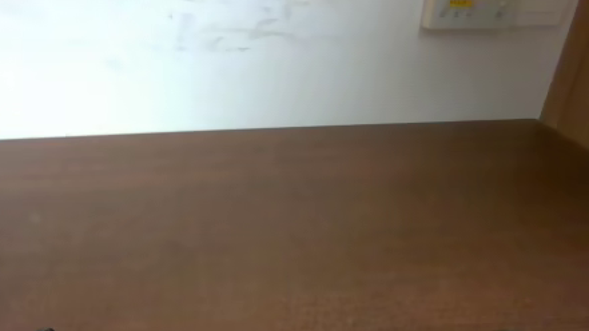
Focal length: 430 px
In this picture, how far from the camera is pixel (x=18, y=274)? Reply in plain English. Answer: Somewhere near 34.6 cm.
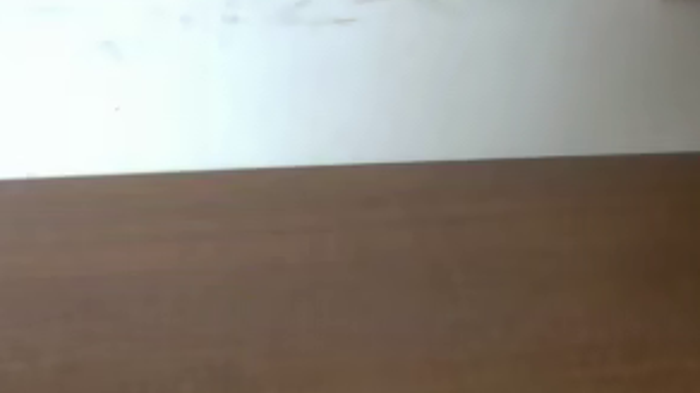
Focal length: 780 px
In this picture, how far from the camera is pixel (x=207, y=180)? Reply in plain English. Answer: Somewhere near 61.8 cm.
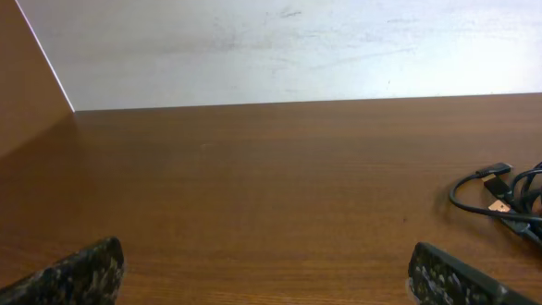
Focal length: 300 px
In this picture, how far from the camera is pixel (x=285, y=84)? Reply in plain English. Answer: Somewhere near 61.8 cm.
